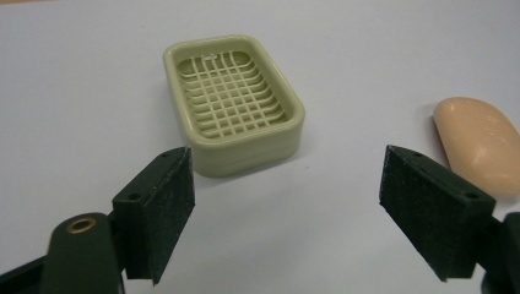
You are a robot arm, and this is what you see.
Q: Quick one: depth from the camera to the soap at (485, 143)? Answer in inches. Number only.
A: 7.4
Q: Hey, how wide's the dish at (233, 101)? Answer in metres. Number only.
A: 0.085
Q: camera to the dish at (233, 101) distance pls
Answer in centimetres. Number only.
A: 21.0
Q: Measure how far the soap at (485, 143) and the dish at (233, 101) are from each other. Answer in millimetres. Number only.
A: 185
